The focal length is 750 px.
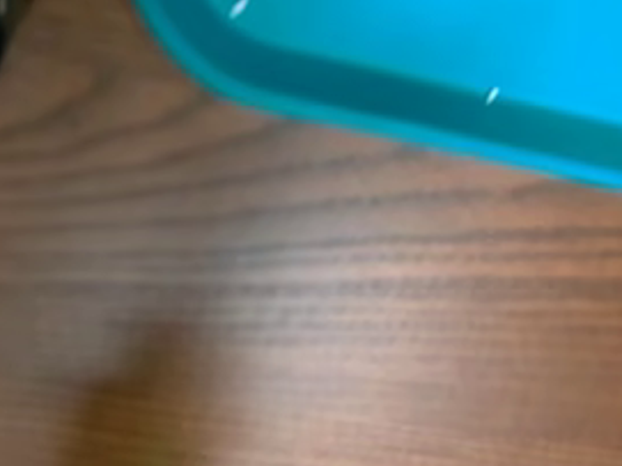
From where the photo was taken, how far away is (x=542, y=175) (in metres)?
0.243

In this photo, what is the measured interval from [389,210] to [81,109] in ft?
0.334

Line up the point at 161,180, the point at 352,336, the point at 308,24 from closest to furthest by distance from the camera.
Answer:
the point at 308,24 → the point at 161,180 → the point at 352,336

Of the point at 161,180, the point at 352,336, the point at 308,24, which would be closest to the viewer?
the point at 308,24

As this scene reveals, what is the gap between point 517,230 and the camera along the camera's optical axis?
252 mm

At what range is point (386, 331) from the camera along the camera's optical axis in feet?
0.884

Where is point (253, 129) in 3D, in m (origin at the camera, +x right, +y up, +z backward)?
(-0.018, 0.032, -0.235)

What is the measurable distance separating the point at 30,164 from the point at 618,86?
0.185m

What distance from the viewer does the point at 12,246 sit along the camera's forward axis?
0.251 meters

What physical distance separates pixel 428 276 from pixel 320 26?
0.093m

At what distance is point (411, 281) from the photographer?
26.0cm

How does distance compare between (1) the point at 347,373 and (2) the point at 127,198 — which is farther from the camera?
(1) the point at 347,373

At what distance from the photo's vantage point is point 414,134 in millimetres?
219

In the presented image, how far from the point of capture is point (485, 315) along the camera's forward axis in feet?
0.877

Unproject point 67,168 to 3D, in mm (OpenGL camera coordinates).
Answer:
(-77, 20, -239)

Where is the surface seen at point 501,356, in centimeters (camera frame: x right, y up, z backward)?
(7.2, -4.6, -27.6)

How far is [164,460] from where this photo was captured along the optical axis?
0.968ft

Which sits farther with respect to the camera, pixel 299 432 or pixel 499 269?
pixel 299 432

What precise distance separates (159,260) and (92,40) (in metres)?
0.075

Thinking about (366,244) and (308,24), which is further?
(366,244)

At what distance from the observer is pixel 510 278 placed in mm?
261

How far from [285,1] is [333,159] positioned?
0.167ft

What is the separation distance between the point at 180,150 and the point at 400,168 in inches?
2.76
